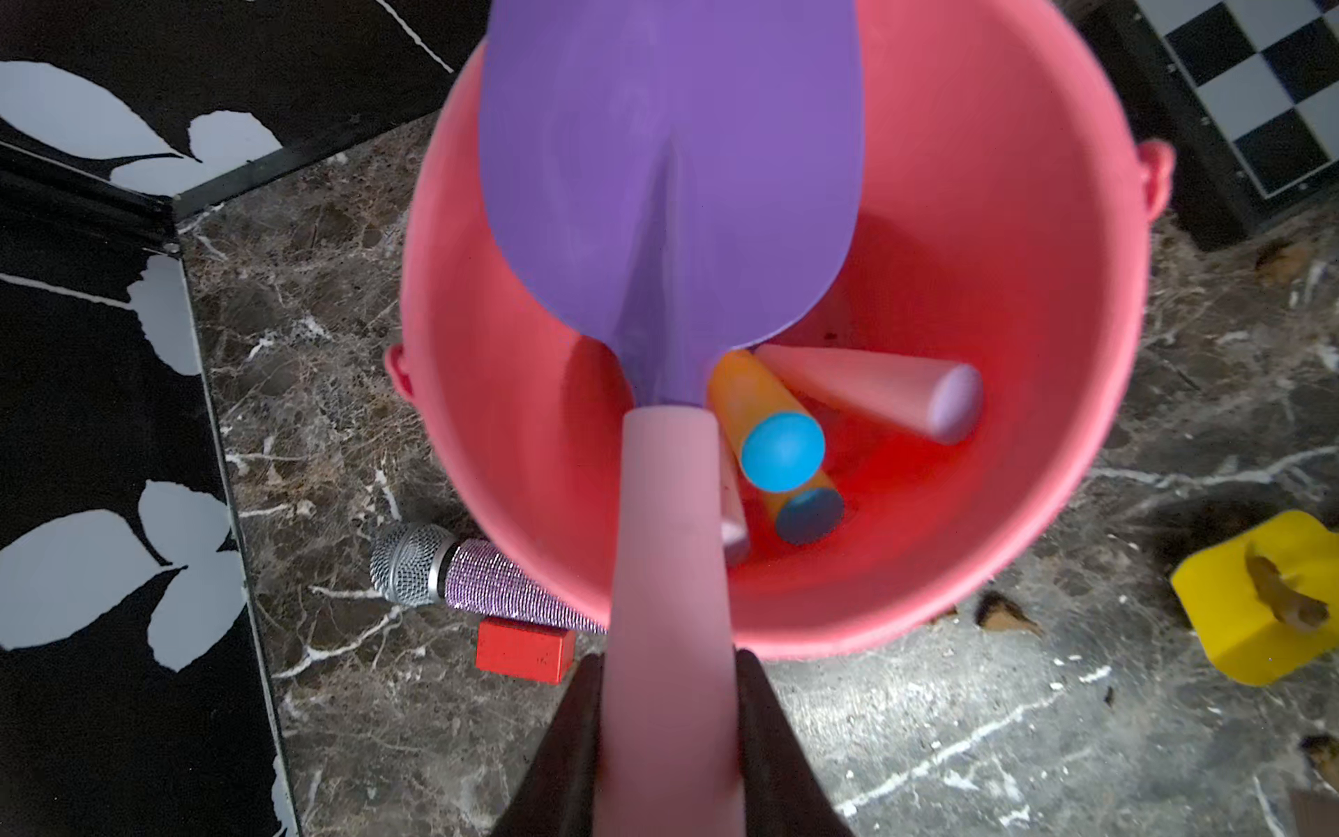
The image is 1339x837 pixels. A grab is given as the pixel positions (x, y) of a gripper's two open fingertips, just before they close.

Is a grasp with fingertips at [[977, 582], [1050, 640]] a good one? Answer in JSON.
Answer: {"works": true}

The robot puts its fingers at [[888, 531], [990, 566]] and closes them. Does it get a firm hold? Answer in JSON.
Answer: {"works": false, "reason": "misses"}

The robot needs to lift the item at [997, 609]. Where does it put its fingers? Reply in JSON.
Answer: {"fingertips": [[947, 593], [1073, 636]]}

